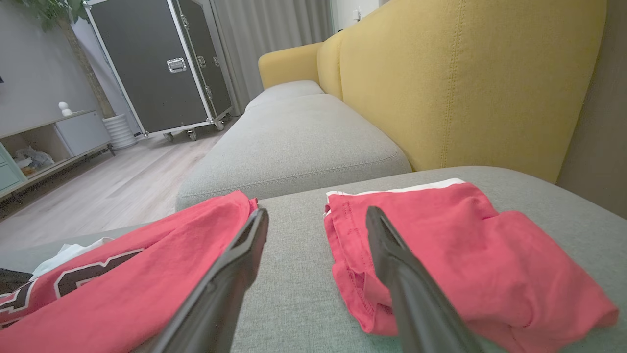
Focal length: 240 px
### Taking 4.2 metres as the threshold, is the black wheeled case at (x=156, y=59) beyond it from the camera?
No.

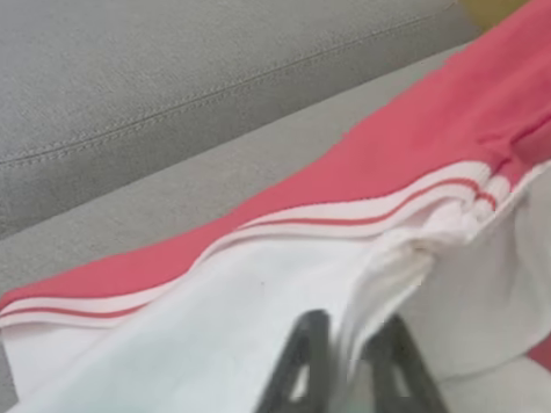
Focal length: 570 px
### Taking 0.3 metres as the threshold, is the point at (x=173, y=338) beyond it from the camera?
No.

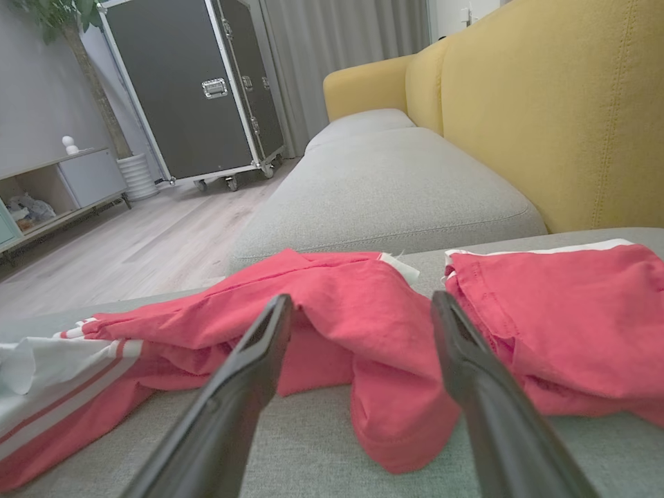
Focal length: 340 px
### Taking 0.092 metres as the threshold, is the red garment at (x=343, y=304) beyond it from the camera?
Yes.

